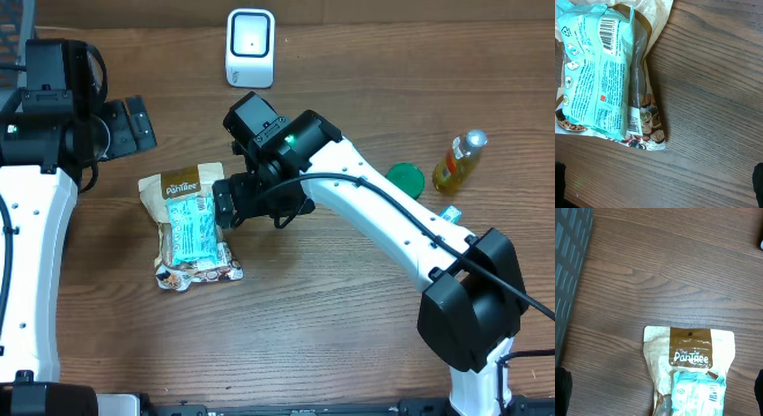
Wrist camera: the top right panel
### I need the distance between the fingertips and the barcode at pixel [610, 32]. I need it in cm. Answer in a sentence.
I estimate 11.5 centimetres.

